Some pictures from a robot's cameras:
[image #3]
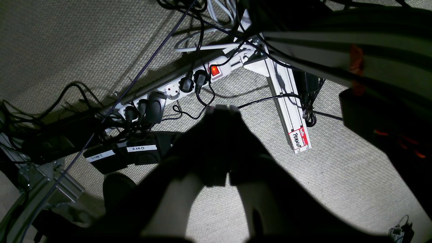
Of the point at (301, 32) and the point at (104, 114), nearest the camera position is the point at (301, 32).
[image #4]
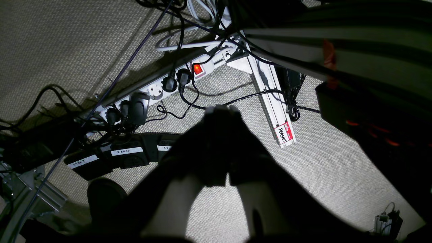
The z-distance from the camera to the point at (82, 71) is 19.3 inches.
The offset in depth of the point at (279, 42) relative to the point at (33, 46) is -7.5 inches.
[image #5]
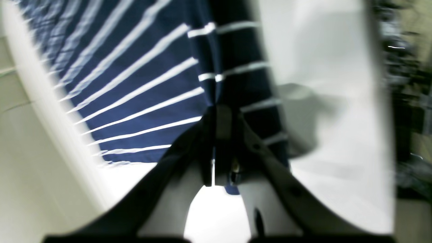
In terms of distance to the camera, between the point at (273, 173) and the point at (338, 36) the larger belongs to the point at (338, 36).
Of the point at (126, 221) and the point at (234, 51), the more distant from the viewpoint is the point at (234, 51).
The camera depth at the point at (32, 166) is 17.7 inches.
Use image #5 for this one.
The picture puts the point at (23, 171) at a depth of 17.1 inches.
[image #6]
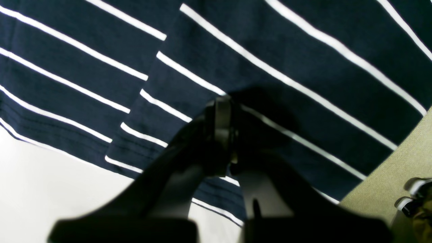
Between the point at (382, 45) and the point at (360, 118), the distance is 1.9 inches.
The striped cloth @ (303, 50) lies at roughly 4.5 inches from the camera.
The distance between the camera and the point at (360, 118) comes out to 5.1 inches.
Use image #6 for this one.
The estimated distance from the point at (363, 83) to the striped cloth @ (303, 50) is 1.8 inches.
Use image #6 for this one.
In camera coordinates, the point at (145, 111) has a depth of 5.7 inches.
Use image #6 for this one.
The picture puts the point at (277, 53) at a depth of 4.6 inches.
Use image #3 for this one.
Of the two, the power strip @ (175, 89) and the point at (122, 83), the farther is the point at (122, 83).
